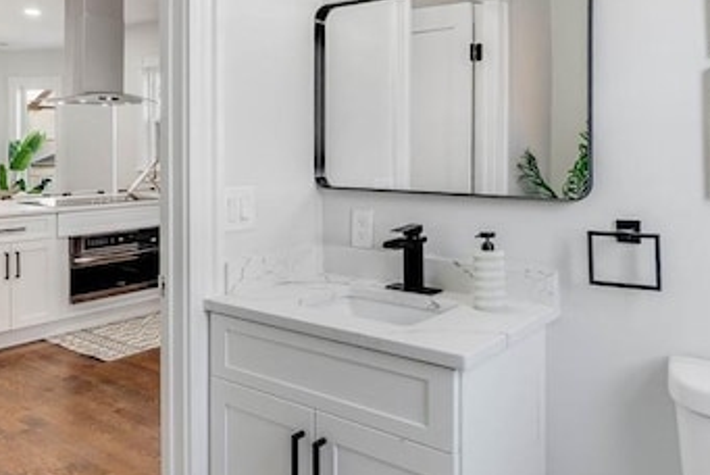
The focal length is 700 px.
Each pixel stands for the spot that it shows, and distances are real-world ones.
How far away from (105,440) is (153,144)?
4353 millimetres

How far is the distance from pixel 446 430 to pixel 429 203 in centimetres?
81

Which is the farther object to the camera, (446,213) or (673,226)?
(446,213)

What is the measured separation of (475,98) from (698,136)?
0.59 metres

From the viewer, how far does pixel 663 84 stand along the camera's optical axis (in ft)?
5.28

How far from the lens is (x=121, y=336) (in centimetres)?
497

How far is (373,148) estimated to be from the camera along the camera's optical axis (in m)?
2.13

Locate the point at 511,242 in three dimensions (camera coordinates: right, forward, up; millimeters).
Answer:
(421, 1869, -16)

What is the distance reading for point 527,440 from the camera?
5.56ft

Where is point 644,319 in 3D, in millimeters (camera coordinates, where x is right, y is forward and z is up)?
(696, 1652, -198)

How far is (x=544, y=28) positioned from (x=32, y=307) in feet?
13.4

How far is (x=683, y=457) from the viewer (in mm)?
1444

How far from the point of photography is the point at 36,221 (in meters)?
4.71

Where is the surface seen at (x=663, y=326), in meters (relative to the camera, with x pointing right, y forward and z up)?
(0.73, 1.63, -0.21)

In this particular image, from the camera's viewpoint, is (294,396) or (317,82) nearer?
(294,396)

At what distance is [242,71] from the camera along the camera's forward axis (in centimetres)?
199

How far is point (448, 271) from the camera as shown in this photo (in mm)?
1990

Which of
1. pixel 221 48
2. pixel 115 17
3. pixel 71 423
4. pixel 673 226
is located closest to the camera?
pixel 673 226

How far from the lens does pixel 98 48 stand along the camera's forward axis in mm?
4788

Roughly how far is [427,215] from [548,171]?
0.41m

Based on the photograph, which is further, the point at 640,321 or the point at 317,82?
the point at 317,82

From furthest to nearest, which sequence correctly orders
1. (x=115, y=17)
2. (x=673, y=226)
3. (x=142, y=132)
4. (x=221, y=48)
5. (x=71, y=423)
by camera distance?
(x=142, y=132) → (x=115, y=17) → (x=71, y=423) → (x=221, y=48) → (x=673, y=226)

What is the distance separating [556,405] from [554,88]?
2.65ft
